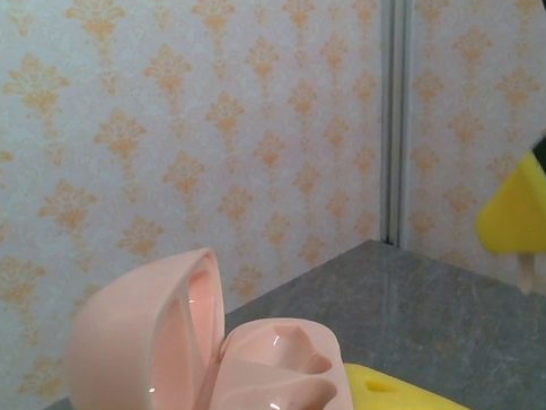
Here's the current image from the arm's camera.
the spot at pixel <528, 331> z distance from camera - 557 mm
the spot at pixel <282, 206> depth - 687 mm
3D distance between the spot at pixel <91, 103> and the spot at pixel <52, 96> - 39 mm
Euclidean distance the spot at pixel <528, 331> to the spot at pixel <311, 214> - 350 mm
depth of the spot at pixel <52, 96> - 445 mm
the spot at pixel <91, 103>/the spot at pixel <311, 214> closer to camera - the spot at pixel <91, 103>
